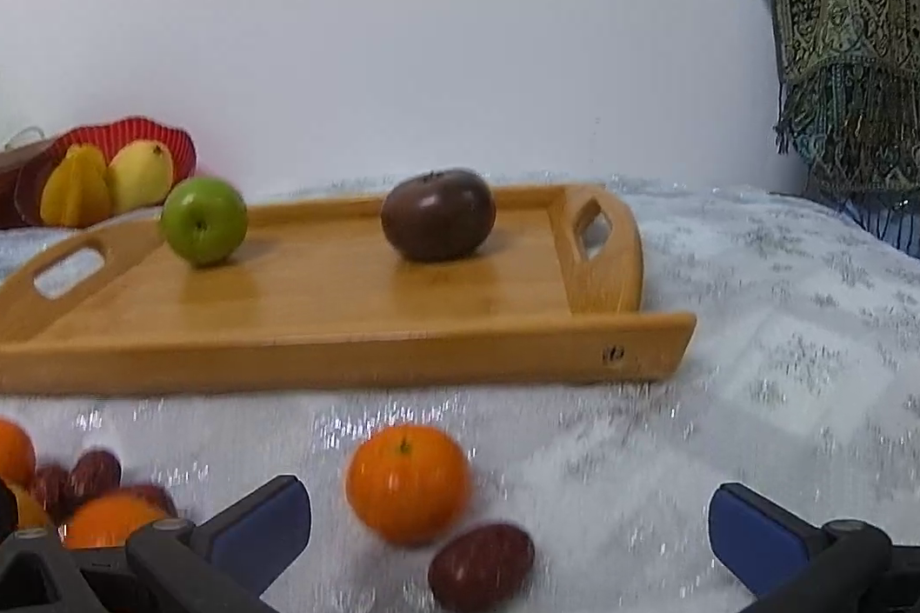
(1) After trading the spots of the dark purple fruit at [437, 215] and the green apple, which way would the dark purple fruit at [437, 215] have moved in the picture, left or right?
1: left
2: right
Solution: 1
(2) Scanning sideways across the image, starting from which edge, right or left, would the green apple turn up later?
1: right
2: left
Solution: 1
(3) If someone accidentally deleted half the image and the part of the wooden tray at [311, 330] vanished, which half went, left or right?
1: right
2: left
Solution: 2
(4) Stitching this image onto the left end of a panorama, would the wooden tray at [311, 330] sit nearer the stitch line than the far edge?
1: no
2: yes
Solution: 1
